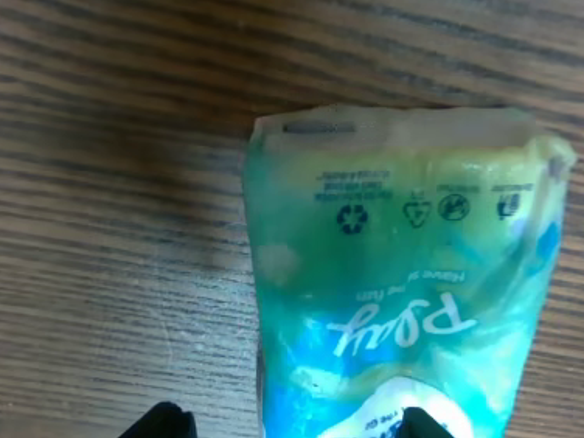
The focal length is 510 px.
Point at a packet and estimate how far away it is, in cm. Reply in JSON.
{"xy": [406, 198], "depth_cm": 8.1}
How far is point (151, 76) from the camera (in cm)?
9.4
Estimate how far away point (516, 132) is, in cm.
8.6
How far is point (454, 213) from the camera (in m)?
0.08
